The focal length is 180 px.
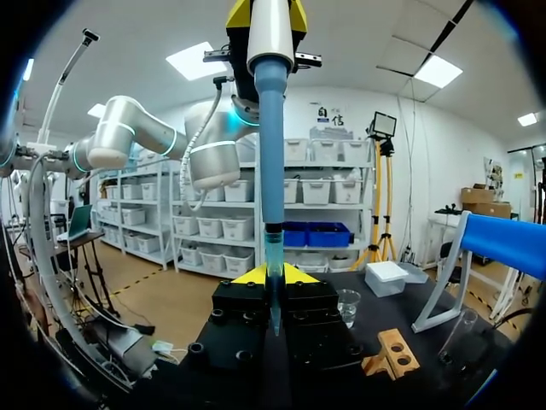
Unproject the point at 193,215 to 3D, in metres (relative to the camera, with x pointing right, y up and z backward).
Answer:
(-1.218, -0.235, -2.430)

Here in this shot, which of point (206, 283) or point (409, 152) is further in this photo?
point (409, 152)

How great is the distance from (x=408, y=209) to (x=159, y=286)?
3326 millimetres

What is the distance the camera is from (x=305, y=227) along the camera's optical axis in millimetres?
2131

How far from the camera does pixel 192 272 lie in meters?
2.096

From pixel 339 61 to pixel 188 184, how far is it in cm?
237.1

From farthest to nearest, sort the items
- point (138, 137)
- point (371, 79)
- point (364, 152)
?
point (371, 79) > point (364, 152) > point (138, 137)

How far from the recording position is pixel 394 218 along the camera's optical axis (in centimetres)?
206.7

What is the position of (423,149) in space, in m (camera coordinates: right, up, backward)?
(2.227, 0.764, -1.975)

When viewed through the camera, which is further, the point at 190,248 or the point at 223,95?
the point at 223,95

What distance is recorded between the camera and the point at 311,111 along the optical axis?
222.7 centimetres

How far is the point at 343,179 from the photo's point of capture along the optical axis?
5.343ft

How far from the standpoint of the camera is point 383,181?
6.794 ft

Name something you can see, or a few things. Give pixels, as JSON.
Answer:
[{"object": "slim clear glass test tube", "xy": [275, 295]}]

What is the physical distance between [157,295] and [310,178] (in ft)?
7.324

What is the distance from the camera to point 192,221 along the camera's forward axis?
2.013 metres

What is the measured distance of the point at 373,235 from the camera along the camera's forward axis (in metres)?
1.569

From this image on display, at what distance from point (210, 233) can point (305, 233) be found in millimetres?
1078
